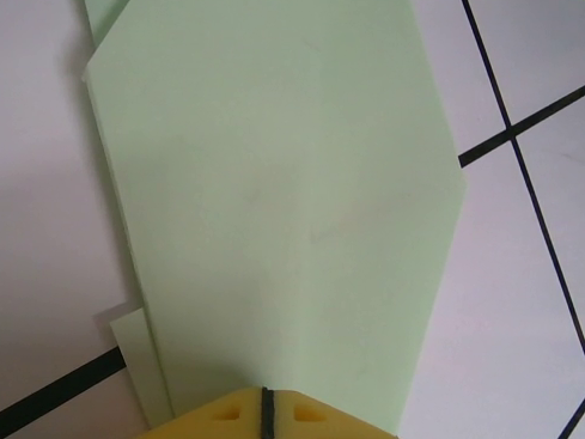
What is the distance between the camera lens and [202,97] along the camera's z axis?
0.100 m

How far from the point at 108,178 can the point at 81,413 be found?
0.041 metres

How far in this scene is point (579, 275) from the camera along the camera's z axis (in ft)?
0.608

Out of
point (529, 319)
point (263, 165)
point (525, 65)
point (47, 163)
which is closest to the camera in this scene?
point (47, 163)

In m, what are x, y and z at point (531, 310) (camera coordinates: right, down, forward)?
(0.080, 0.031, 0.162)

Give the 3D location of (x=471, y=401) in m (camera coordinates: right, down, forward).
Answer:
(0.051, 0.052, 0.136)

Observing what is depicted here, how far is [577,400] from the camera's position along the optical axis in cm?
17.1

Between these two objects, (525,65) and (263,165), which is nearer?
(263,165)

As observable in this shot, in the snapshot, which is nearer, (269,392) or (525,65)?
(269,392)

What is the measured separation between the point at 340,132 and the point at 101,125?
6.0 centimetres

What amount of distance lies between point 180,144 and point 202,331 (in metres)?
0.038

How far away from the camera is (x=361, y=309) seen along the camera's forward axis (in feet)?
0.384

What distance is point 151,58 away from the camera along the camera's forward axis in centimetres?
9.4

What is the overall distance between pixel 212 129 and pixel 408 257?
0.064 m

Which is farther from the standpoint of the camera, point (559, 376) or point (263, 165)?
point (559, 376)

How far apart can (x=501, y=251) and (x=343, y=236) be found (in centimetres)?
6.8

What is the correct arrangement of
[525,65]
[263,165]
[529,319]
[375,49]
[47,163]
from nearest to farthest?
[47,163] → [263,165] → [375,49] → [529,319] → [525,65]

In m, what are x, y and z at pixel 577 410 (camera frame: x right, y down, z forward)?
(0.100, 0.068, 0.170)

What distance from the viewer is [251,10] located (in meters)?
0.111

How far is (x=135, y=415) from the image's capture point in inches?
3.20

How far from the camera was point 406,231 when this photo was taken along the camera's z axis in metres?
0.131

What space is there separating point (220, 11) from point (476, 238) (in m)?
0.100

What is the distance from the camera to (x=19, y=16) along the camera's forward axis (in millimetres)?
81
